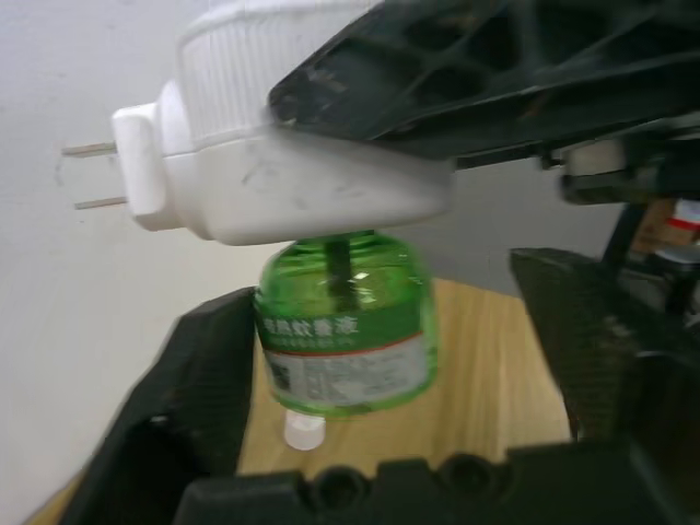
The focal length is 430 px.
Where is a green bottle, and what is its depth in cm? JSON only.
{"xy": [346, 312], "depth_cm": 8.4}
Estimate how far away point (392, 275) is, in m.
0.086
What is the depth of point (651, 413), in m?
0.066
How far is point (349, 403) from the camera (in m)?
0.089
